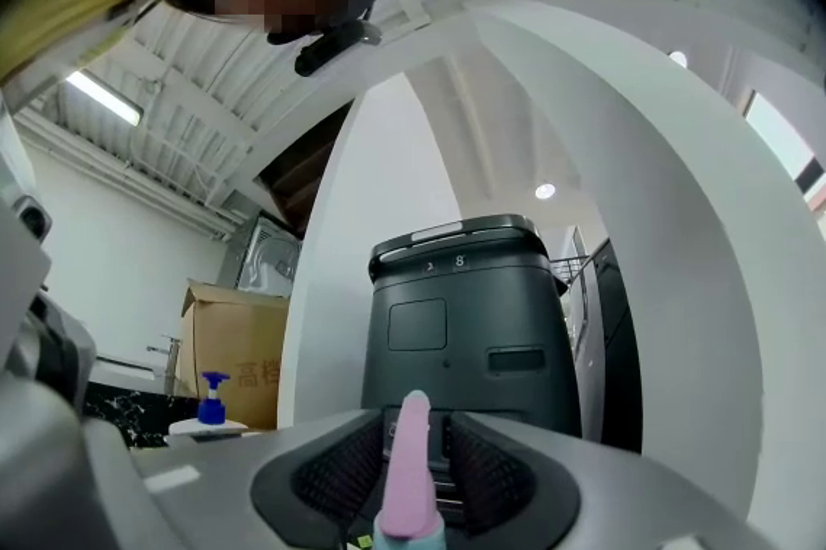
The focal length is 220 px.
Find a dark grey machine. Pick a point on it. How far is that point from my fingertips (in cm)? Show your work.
Where the fingertips would meet: at (399, 409), depth: about 10.7 cm
Dark grey machine: at (462, 318), depth: about 48.5 cm
Forward = object depth - fingertip depth = 48.5 - 10.7 = 37.8 cm
Right of the fingertips: about 11.9 cm
Down from the fingertips: about -2.5 cm
Straight-line distance = sqrt(forward^2 + right^2 + down^2) = sqrt(37.8^2 + 11.9^2 + (-2.5)^2) = 39.7 cm
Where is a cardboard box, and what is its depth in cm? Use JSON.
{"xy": [238, 353], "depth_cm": 60.6}
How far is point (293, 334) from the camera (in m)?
0.62
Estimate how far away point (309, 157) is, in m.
1.63
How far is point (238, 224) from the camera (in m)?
2.25
